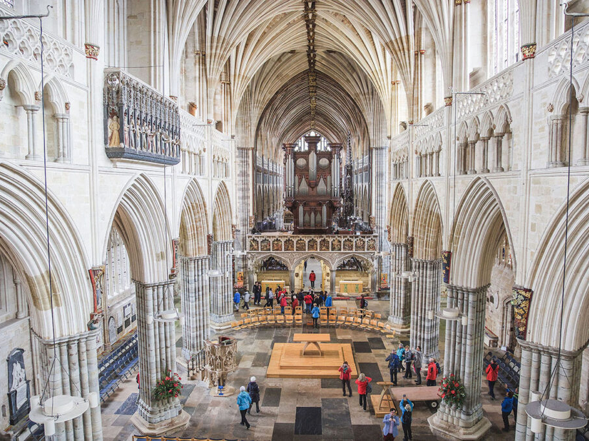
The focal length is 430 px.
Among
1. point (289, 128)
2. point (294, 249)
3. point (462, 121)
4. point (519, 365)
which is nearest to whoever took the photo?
point (462, 121)

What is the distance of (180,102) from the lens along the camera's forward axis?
1705 cm

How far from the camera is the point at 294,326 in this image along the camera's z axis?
869 inches

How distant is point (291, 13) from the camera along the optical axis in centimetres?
2506

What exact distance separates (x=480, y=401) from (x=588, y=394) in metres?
2.89

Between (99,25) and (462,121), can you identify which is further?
(462,121)

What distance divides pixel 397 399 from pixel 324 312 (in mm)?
9026

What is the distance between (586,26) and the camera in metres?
6.68

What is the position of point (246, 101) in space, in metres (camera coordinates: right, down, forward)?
(-3.88, -9.51, 34.42)

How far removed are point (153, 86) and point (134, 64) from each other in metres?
1.12

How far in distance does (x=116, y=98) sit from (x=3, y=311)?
6.68 m

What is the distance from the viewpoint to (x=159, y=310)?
12.9 metres

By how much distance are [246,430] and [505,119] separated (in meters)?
10.6

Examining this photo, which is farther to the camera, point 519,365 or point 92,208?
point 519,365

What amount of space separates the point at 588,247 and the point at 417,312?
36.2ft

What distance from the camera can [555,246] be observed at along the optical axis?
7.65 meters

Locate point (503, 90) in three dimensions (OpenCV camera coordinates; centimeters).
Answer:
(473, -294, 972)

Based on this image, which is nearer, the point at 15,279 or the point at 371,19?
the point at 15,279

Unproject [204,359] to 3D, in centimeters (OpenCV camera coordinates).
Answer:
(-341, 531, 1636)

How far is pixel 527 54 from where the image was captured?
8374mm

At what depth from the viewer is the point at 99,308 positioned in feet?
29.1

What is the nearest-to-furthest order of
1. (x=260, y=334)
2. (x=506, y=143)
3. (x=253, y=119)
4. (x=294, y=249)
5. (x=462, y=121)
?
(x=506, y=143)
(x=462, y=121)
(x=260, y=334)
(x=294, y=249)
(x=253, y=119)

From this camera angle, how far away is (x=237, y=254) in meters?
25.8
